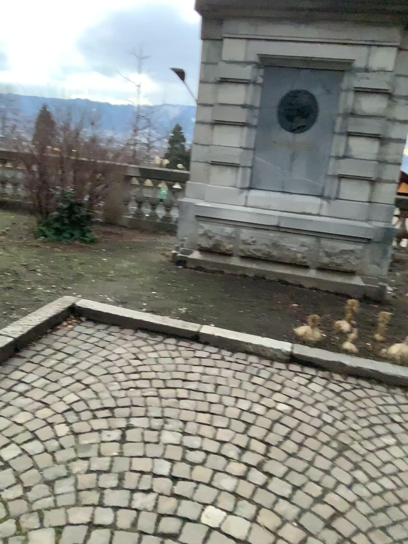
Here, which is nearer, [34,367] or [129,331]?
[34,367]

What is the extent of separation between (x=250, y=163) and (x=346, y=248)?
1384 mm

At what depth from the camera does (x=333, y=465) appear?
2271 millimetres

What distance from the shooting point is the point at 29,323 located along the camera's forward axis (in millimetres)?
3232

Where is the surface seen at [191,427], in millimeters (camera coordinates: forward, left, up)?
(2436, 65, -874)

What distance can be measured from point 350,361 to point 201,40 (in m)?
3.62

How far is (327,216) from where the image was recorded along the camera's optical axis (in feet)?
15.7

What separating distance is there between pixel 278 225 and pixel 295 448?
2.89 m

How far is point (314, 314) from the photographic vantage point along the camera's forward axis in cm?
385

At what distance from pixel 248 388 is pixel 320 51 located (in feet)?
11.3

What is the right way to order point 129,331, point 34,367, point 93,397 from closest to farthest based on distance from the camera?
point 93,397 < point 34,367 < point 129,331

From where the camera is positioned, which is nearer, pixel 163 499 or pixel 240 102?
pixel 163 499

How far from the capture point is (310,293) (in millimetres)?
4586

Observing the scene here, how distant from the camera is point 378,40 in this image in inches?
172

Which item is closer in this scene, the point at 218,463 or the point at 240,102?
the point at 218,463

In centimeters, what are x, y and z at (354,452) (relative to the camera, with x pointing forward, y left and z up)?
(239, -81, -99)

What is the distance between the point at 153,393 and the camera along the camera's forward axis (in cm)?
271

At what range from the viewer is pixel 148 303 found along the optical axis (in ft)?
12.9

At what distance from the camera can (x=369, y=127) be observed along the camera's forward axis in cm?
459

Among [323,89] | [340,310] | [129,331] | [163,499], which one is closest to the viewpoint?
[163,499]

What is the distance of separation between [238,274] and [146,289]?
3.80ft

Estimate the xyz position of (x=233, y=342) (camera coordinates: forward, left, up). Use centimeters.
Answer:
(342, -23, -58)

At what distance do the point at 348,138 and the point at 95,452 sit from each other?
384 cm
